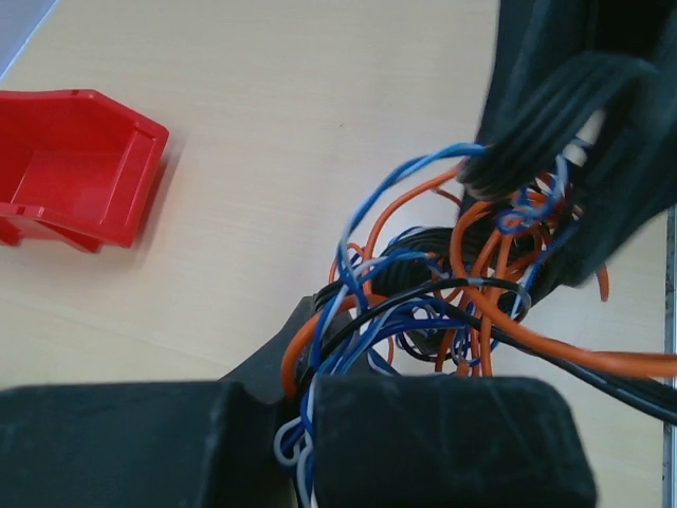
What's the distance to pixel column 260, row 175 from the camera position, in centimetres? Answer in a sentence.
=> The distance between the lens and pixel column 260, row 175 is 38.0 cm.
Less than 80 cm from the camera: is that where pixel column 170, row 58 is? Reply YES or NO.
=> YES
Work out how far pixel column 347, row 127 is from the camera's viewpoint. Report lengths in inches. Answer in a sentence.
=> The camera sees pixel column 347, row 127 at a depth of 15.2 in.
